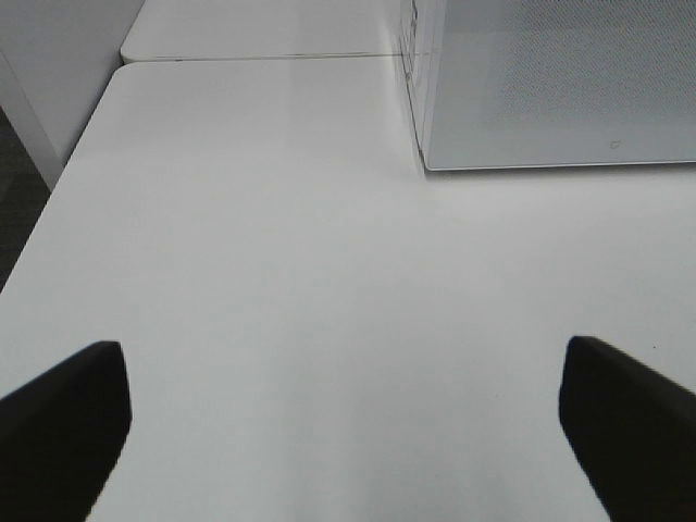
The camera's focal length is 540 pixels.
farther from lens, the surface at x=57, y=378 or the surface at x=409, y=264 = surface at x=409, y=264
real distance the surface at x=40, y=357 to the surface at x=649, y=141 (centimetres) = 46
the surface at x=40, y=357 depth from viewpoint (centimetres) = 35
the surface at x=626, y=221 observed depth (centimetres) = 40
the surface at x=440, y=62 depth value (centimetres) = 38
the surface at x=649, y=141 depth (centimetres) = 42
